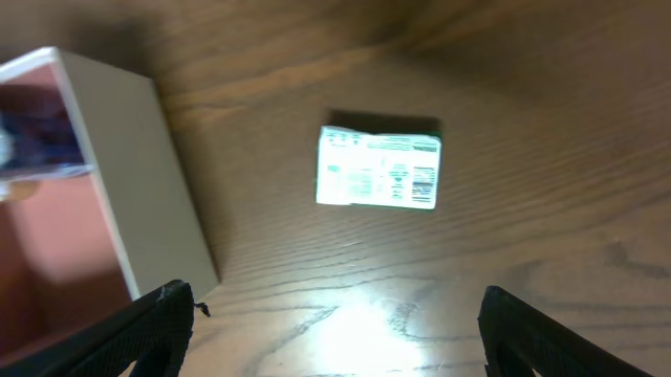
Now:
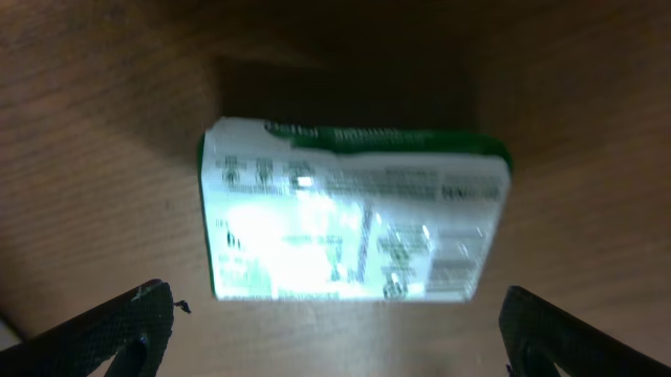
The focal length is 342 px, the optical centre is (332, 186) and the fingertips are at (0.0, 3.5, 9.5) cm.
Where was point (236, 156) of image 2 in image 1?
[333, 133]
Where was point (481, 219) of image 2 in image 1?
[431, 159]
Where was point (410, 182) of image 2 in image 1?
[399, 142]
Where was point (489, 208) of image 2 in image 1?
[433, 155]
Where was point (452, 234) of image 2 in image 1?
[419, 167]
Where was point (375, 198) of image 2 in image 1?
[386, 149]
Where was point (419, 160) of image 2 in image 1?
[403, 136]
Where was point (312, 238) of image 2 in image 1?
[362, 167]
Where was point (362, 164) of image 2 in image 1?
[381, 137]
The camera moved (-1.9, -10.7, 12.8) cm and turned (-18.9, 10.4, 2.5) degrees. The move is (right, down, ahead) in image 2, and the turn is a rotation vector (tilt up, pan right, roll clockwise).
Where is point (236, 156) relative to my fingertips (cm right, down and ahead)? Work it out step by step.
Same point in image 1: (333, 133)
Lens distortion: small
Corrected for the turn = (333, 133) rotated by (18.9, -10.4, -2.5) degrees = (261, 5)
Shift in y = 5 − 156 = -151 px
Pixels from centre = 5 − 186 = -181 px
Depth = (focal length × move down − pixels from centre × move ahead) ÷ shift = (342 × (-10.7) − (-181) × 12.8) ÷ (-151) = (-3659.4 − (-2316.8)) ÷ (-151) = -1342.6 ÷ (-151) = 8.9 cm
Right of the camera = (x − centre x) × depth ÷ focal length = (236 − 332) × 8.9 ÷ 342 = -2.5 cm
Down from the camera = (y − centre y) × depth ÷ focal length = (156 − 186) × 8.9 ÷ 342 = -0.8 cm
Offset = (right, down, depth) − fingertips = (-2.5, -0.8, 8.9) − (0.0, 3.5, 9.5) = (-2.5, -4.3, -0.6) cm
Is that point where the fingertips would close? no
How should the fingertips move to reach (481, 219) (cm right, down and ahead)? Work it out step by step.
Same point in image 1: (431, 159)
Lens distortion: small
Corrected for the turn = (431, 159) rotated by (18.9, -10.4, -2.5) degrees = (368, 38)
Shift in y = 38 − 219 = -181 px
Pixels from centre = 38 − 186 = -148 px
Depth = (focal length × move down − pixels from centre × move ahead) ÷ shift = (342 × (-10.7) − (-148) × 12.8) ÷ (-181) = (-3659.4 − (-1894.4)) ÷ (-181) = -1765 ÷ (-181) = 9.8 cm
Right of the camera = (x − centre x) × depth ÷ focal length = (481 − 332) × 9.8 ÷ 342 = 4.3 cm
Down from the camera = (y − centre y) × depth ÷ focal length = (219 − 186) × 9.8 ÷ 342 = 0.9 cm
Offset = (right, down, depth) − fingertips = (4.3, 0.9, 9.8) − (0.0, 3.5, 9.5) = (4.3, -2.6, 0.3) cm
Is that point where the fingertips would close? no
